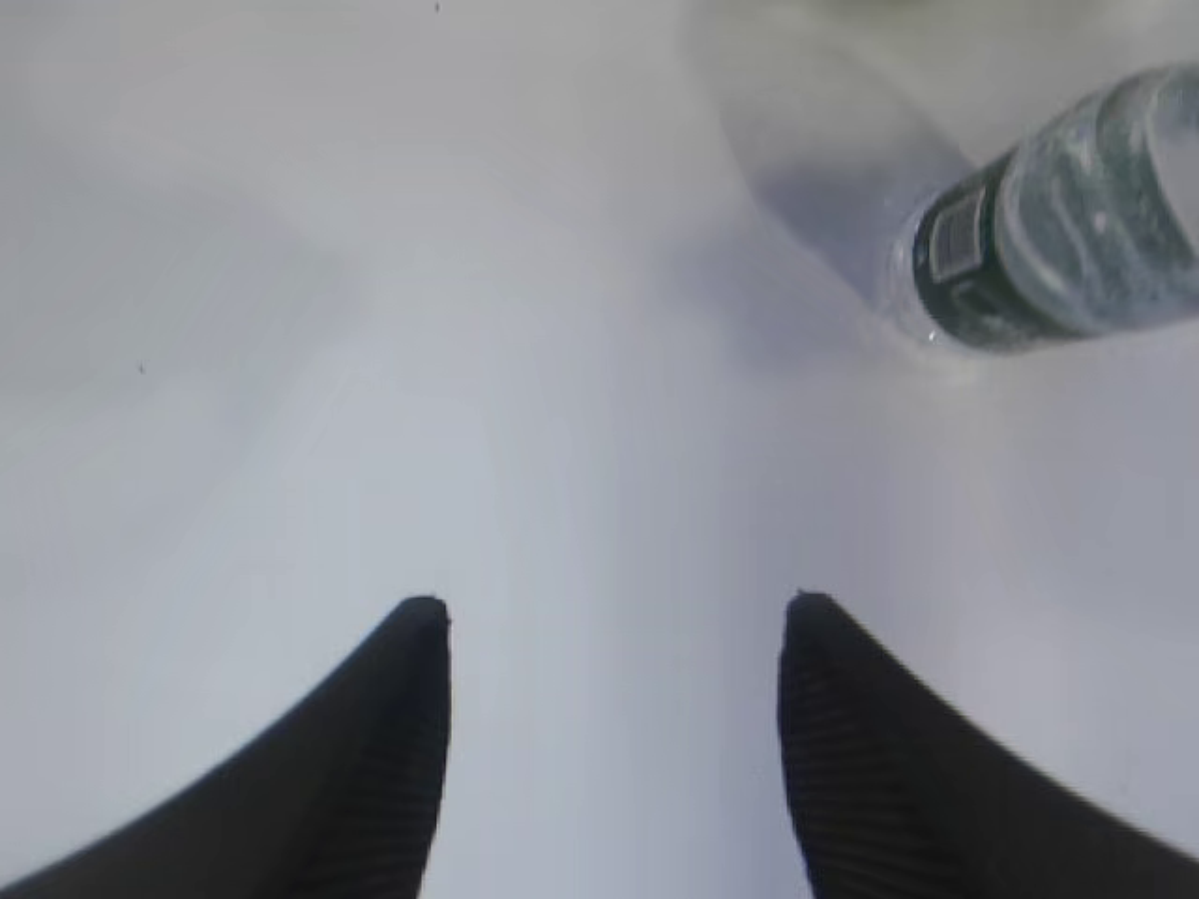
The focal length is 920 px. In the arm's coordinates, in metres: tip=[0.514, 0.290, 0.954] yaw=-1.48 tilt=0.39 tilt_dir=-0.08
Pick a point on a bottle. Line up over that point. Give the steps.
Bottle: at (1068, 242)
Going straight down, the gripper lands at: (570, 522)
Offset right in the image ≈ 0.110 m
Offset up in the image ≈ 0.075 m
Image right, in the arm's axes = (cos(yaw), sin(yaw)) = (cos(-1.48), sin(-1.48)) = (0.091, -0.996)
Image up, in the arm's axes = (-sin(yaw), cos(yaw)) = (0.996, 0.091)
Move = offset right × image right + offset up × image up = 0.110 × (0.091, -0.996) + 0.075 × (0.996, 0.091) = (0.085, -0.103) m
Target = tip + move = (0.514, 0.290) + (0.085, -0.103) = (0.599, 0.187) m
Distance to move = √(0.085² + (-0.103)²) = 0.134 m
Already lined up (within 0.02 m)? 0.134 ≥ 0.02, so no
